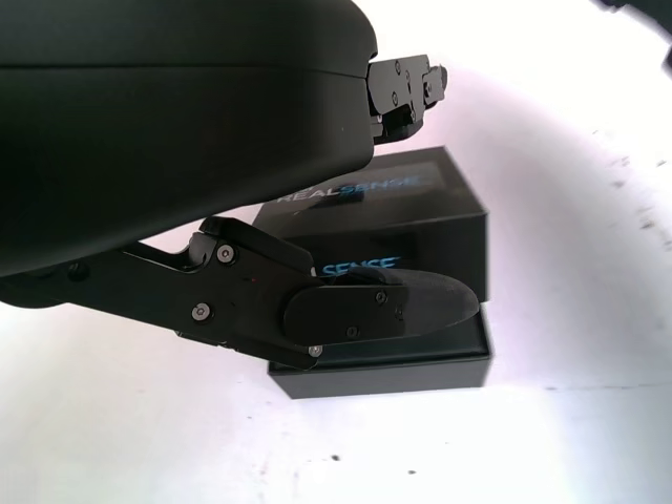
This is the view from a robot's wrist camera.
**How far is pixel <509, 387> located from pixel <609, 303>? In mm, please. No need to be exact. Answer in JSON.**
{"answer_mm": 64}

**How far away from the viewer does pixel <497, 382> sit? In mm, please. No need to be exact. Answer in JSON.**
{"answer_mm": 185}

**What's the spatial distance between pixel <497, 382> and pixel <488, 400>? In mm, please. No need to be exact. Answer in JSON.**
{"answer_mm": 9}

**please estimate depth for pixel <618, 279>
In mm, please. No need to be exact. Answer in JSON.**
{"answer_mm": 198}

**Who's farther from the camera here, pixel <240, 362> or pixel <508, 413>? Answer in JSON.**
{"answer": "pixel <240, 362>"}

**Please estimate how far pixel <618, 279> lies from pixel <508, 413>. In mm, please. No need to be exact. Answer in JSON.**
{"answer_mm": 86}

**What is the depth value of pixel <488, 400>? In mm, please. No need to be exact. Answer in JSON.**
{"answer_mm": 182}

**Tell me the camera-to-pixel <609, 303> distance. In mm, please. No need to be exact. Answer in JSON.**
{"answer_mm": 193}

